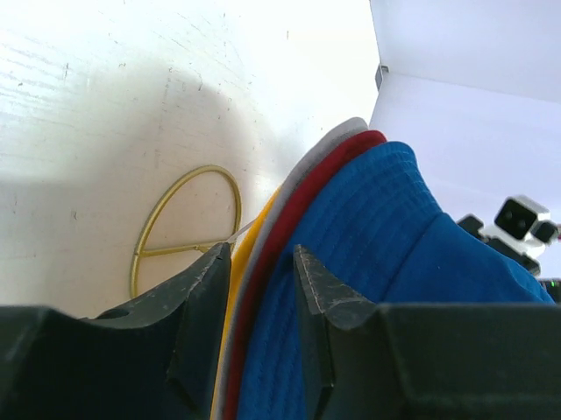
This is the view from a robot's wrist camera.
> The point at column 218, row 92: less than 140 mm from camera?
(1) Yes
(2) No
(2)
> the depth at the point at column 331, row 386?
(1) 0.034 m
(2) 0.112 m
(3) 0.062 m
(3)
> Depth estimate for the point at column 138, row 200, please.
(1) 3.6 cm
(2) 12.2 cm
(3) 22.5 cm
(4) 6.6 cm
(3)
